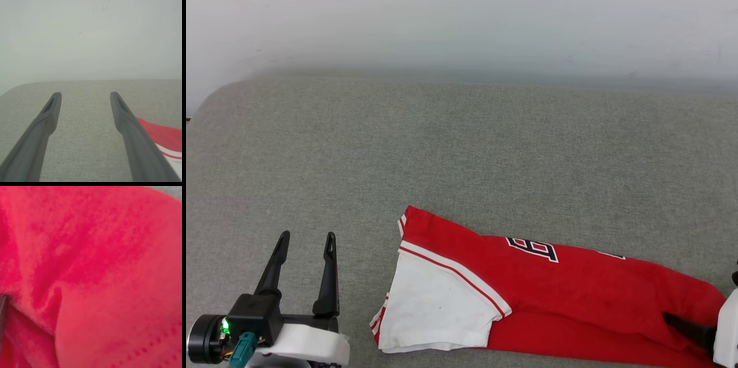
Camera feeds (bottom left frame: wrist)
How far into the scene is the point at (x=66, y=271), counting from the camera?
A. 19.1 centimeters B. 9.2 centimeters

B.

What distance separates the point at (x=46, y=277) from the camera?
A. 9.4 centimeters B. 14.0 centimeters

A.

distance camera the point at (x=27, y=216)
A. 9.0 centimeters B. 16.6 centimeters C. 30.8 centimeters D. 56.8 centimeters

A.

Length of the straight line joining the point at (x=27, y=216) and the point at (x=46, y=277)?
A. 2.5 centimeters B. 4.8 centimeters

A.

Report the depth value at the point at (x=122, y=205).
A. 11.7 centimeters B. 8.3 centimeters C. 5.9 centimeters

B.

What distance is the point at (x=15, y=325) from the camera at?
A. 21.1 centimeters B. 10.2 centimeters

B.

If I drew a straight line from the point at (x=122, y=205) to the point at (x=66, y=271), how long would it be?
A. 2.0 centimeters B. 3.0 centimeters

B.

